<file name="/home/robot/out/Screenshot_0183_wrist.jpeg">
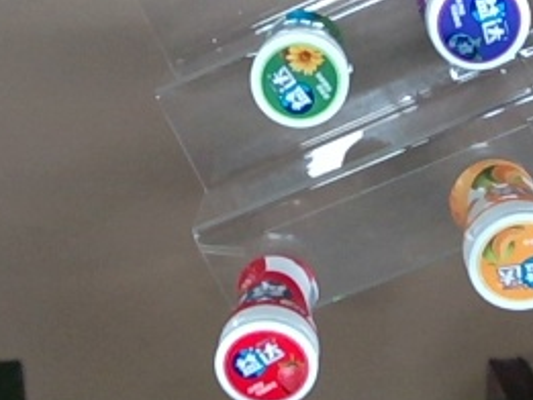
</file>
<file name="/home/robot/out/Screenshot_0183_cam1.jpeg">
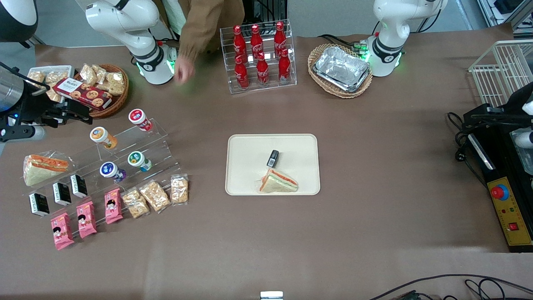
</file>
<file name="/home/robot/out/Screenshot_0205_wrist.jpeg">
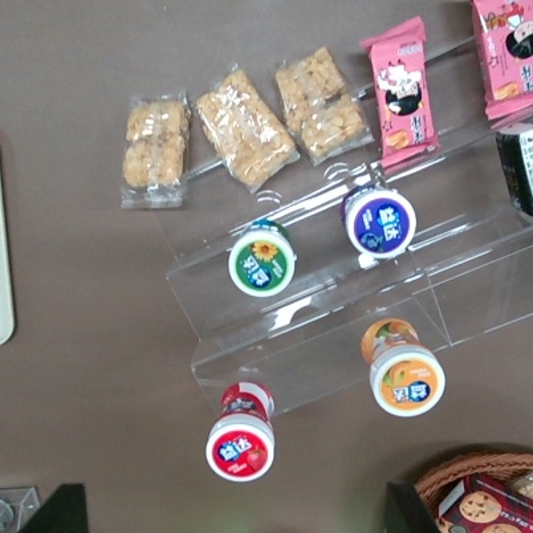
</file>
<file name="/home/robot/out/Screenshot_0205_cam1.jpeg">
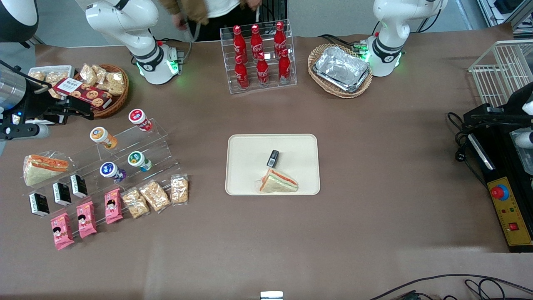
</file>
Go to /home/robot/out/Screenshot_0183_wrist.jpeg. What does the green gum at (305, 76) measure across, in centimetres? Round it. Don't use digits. Six centimetres
